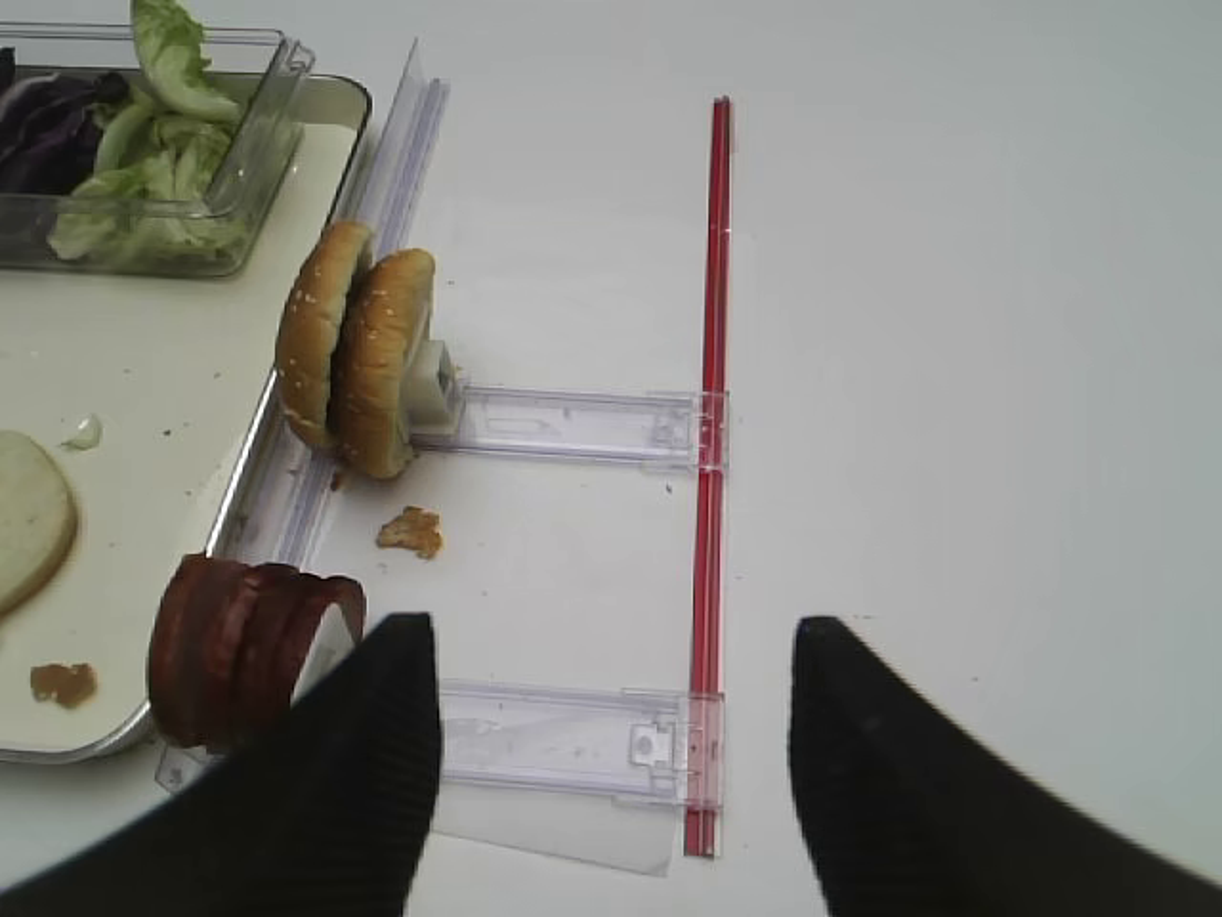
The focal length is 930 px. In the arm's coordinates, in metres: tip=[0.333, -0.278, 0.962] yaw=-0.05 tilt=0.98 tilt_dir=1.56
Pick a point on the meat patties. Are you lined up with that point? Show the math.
Meat patties: at (239, 646)
Going straight down, the gripper lands: below the picture
Gap right in the picture ≈ -0.121 m
Gap up in the picture ≈ 0.067 m
Picture right, in the arm's axes = (cos(yaw), sin(yaw)) = (cos(-0.05), sin(-0.05)) = (0.999, -0.050)
Picture up, in the arm's axes = (-sin(yaw), cos(yaw)) = (0.050, 0.999)
Move = gap right × picture right + gap up × picture up = -0.121 × (0.999, -0.050) + 0.067 × (0.050, 0.999) = (-0.118, 0.073) m
Goal = tip + move = (0.333, -0.278) + (-0.118, 0.073) = (0.215, -0.205) m
Distance to move = √((-0.118)² + 0.073²) = 0.139 m
Lined up (within 0.02 m)? 0.139 ≥ 0.02, so no
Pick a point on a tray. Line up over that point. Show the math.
Tray: at (193, 411)
Going straight down, the gripper lands: below the picture
Gap right in the picture ≈ -0.191 m
Gap up in the picture ≈ 0.196 m
Picture right, in the arm's axes = (cos(yaw), sin(yaw)) = (cos(-0.05), sin(-0.05)) = (0.999, -0.050)
Picture up, in the arm's axes = (-sin(yaw), cos(yaw)) = (0.050, 0.999)
Move = gap right × picture right + gap up × picture up = -0.191 × (0.999, -0.050) + 0.196 × (0.050, 0.999) = (-0.181, 0.205) m
Goal = tip + move = (0.333, -0.278) + (-0.181, 0.205) = (0.152, -0.073) m
Distance to move = √((-0.181)² + 0.205²) = 0.273 m
Lined up already (within 0.02 m)? 0.273 ≥ 0.02, so no
